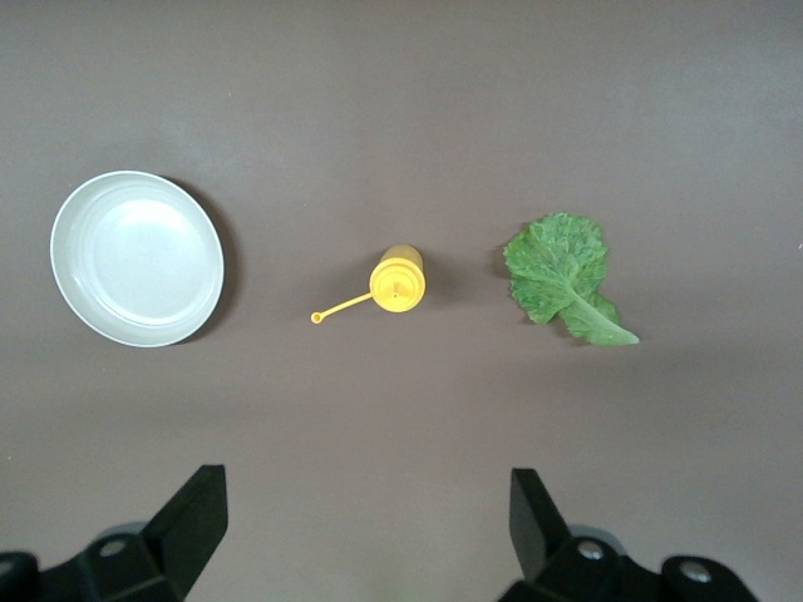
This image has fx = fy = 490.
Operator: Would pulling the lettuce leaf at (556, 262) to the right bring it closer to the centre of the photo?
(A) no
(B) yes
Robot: (A) no
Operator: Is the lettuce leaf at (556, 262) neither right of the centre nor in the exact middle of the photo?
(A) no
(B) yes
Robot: (A) no
